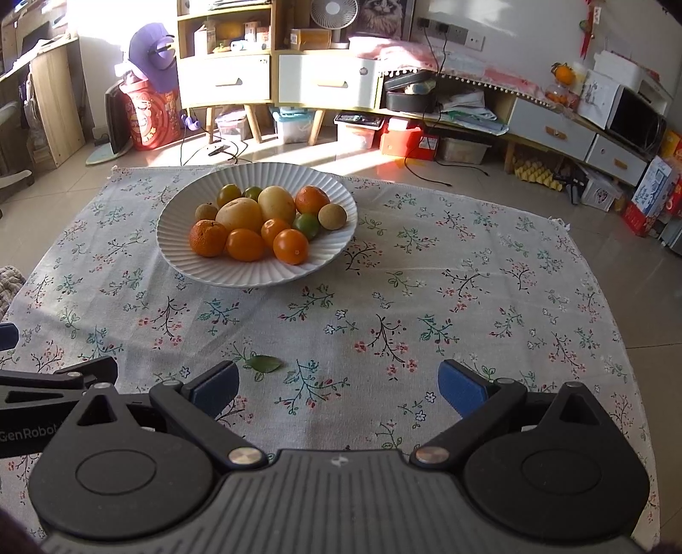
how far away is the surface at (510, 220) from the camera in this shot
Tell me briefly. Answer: Approximately 41.7 cm.
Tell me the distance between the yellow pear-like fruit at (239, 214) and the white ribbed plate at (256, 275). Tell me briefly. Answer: Roughly 7.5 cm in a straight line.
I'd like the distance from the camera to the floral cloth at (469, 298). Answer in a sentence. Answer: I'd say 30.8 cm.
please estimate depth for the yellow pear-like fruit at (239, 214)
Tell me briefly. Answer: Maybe 30.0 cm.
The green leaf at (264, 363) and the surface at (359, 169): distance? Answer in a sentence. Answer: That's roughly 100.4 cm.
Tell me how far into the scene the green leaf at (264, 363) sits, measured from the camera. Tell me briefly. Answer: 24.6 cm.
